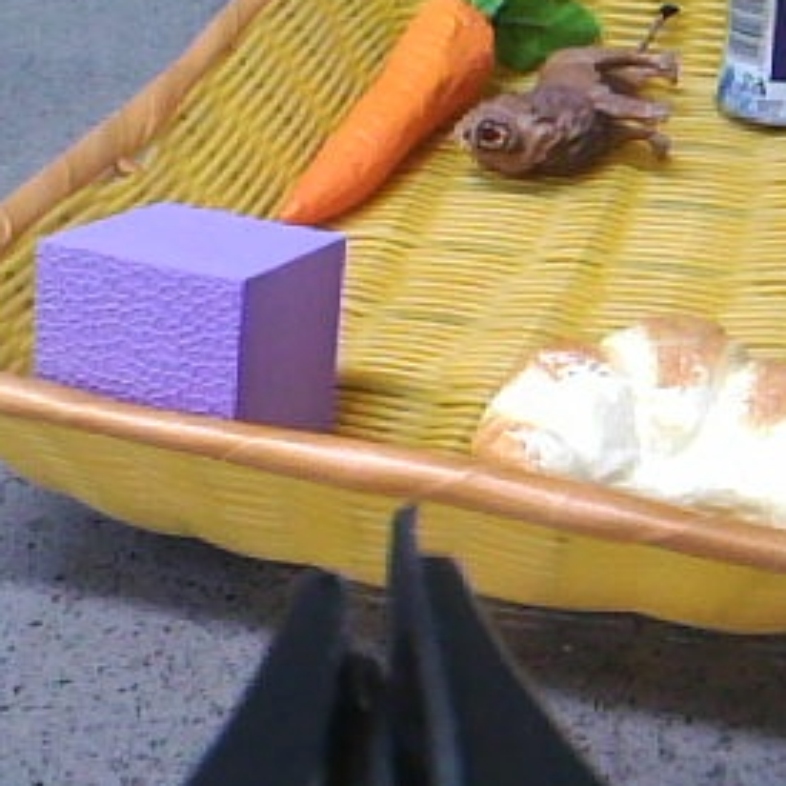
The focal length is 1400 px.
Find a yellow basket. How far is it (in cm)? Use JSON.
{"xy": [450, 510], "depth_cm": 29.7}
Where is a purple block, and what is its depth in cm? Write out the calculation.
Location: (187, 315)
Endpoints: (34, 290), (340, 329)
Size in pixels = sqrt((340 - 34)^2 + (329 - 290)^2) = 308 px
True size ≈ 8.1 cm
Depth = focal length * true size / size in pixels = 1400 * 8.1 / 308 = 36.8 cm
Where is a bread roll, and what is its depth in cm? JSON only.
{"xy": [684, 430], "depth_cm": 32.8}
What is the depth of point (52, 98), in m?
0.649
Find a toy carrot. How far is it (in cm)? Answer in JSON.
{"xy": [398, 110], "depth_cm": 52.5}
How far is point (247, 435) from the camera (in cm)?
30.3
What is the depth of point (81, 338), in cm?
35.2
